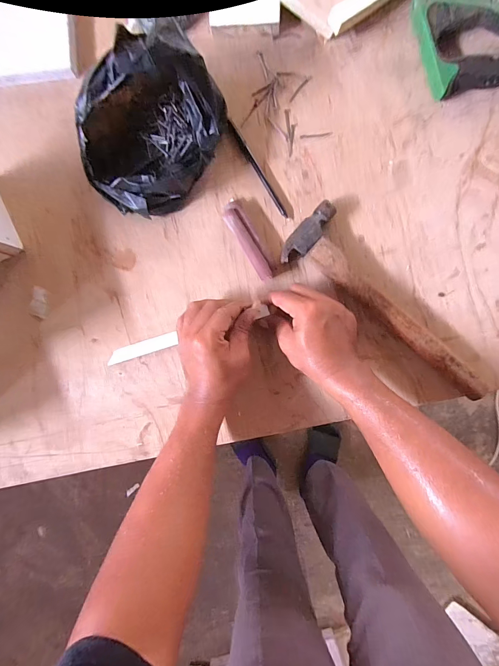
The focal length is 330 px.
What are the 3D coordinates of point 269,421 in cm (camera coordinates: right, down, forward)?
(2.7, 12.0, 44.7)

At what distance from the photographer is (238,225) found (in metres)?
0.421

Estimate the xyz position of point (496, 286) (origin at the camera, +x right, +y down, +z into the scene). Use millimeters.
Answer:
(313, -60, 420)

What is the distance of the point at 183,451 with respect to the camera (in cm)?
35.5

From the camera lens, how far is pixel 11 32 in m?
0.431

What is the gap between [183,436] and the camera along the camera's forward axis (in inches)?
14.30

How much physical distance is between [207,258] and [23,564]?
1432 millimetres

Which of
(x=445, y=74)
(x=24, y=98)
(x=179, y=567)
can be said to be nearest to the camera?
(x=179, y=567)

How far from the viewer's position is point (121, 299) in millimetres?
452

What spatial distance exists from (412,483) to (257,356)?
22.3 centimetres

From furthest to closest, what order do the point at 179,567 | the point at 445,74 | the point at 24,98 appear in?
the point at 24,98 → the point at 445,74 → the point at 179,567

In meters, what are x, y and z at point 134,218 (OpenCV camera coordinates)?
(-0.155, -0.153, 0.444)

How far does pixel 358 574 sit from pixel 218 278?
592mm

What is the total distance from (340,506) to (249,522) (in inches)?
9.92

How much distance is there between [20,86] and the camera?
0.444 m

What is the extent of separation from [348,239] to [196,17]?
1.116 ft

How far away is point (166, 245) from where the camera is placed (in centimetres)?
44.7

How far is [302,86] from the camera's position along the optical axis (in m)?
0.427

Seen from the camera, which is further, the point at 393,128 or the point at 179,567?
the point at 393,128

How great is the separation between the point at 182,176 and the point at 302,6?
0.823 ft

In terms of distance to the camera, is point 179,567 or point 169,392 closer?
point 179,567

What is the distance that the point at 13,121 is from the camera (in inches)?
17.78
